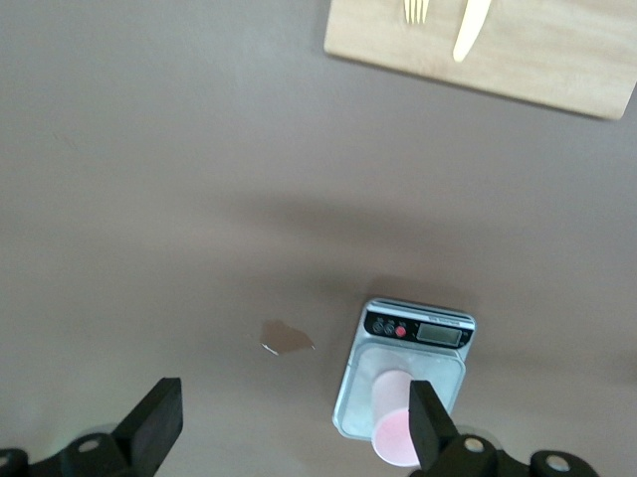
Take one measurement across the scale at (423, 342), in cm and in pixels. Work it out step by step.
Actual size ≈ 14.7 cm
Opposite edges: (348, 359), (458, 389)
Apparent size = √((458 − 348)² + (389 − 359)²) = 114 px
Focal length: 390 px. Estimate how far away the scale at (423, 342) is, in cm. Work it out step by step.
Depth = focal length × actual size / apparent size = 390 × 14.7 / 114 = 50.3 cm
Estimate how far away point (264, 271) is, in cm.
46.9
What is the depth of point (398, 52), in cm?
38.9
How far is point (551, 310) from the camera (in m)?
0.50
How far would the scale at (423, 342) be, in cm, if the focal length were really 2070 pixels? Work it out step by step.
Depth = focal length × actual size / apparent size = 2070 × 14.7 / 114 = 266.9 cm
